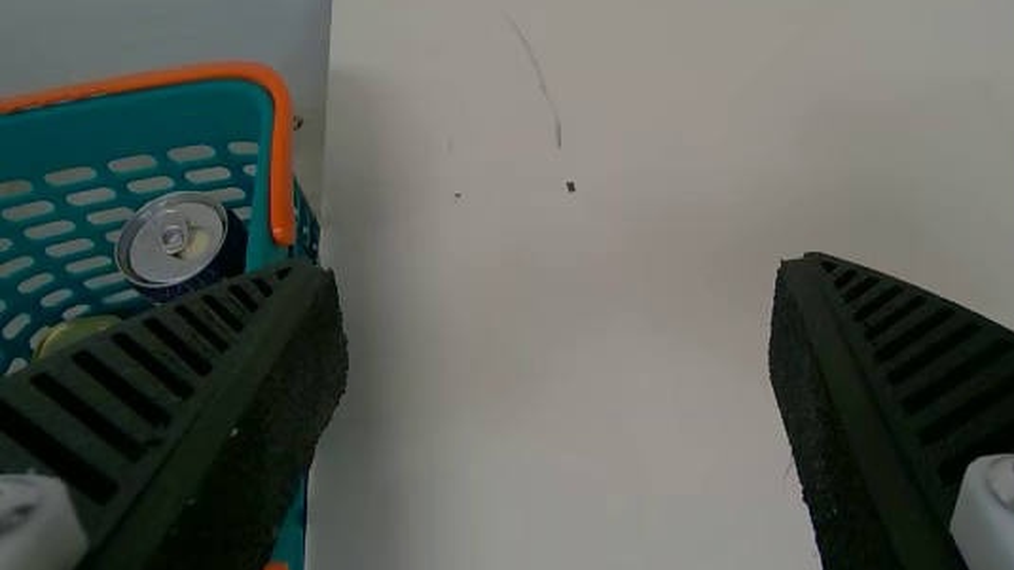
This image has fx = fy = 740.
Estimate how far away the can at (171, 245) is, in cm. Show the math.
Actual size ≈ 6.0 cm
Edge pixels: (118, 267), (237, 220)
Size in pixels = √((237 − 118)² + (267 − 220)²) = 128 px
Distance = focal length × actual size ÷ size in pixels = 740 × 6.0 ÷ 128 = 34.7 cm
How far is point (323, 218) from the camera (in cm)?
37.9
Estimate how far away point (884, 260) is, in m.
0.35
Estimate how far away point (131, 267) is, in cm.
35.7
